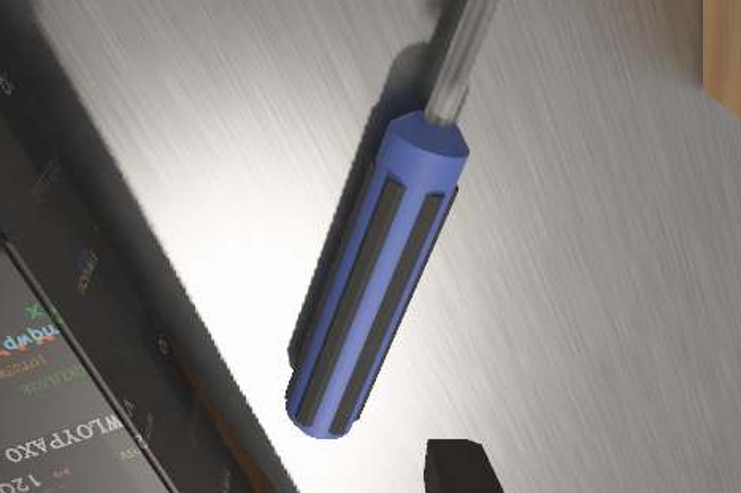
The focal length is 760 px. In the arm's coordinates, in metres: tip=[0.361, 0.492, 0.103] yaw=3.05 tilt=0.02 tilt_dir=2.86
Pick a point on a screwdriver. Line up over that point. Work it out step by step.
Screwdriver: at (399, 214)
Spot straight below the gripper: (228, 253)
Gap right in the picture ≈ 0.030 m
Gap up in the picture ≈ 0.017 m
Picture right, in the arm's axes = (cos(yaw), sin(yaw)) = (cos(3.05), sin(3.05)) = (-0.996, 0.091)
Picture up, in the arm's axes = (-sin(yaw), cos(yaw)) = (-0.091, -0.996)
Move = gap right * picture right + gap up * picture up = 0.030 * (-0.996, 0.091) + 0.017 * (-0.091, -0.996) = (-0.031, -0.014) m
Target = tip + move = (0.361, 0.492) + (-0.031, -0.014) = (0.330, 0.478) m
Length of the move = sqrt((-0.031)^2 + (-0.014)^2) = 0.034 m
Lined up to begin with (within 0.02 m)? 0.034 >= 0.02, so no
